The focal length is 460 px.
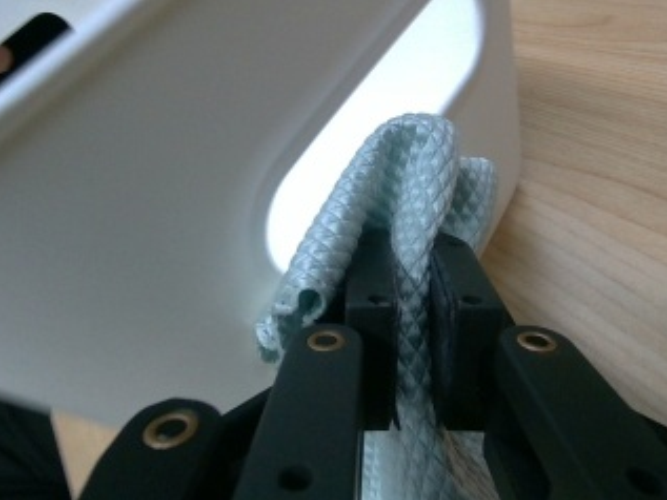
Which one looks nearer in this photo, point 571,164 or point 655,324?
point 655,324

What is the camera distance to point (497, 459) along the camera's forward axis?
70 millimetres

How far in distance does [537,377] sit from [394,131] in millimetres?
63

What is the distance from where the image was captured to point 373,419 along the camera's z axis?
0.080 meters

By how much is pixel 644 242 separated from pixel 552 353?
0.423 feet

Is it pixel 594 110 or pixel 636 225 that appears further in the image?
pixel 594 110

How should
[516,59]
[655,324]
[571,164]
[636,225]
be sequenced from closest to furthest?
[655,324], [636,225], [571,164], [516,59]

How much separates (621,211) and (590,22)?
13.1 centimetres

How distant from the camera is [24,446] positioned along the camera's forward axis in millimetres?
343

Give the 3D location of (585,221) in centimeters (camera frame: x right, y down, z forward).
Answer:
(10.1, -1.1, 17.6)

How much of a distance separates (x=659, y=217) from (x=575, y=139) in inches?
2.11

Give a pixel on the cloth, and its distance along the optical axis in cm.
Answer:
[417,164], 10.2 cm

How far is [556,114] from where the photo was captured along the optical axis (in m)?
0.213

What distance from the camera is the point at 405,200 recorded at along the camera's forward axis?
103 mm

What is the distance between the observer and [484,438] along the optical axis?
7.7 centimetres

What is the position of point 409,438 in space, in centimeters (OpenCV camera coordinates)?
(1.4, 3.5, 8.4)

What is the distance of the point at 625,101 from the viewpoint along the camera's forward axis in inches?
7.90

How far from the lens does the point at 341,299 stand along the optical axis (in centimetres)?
9.0
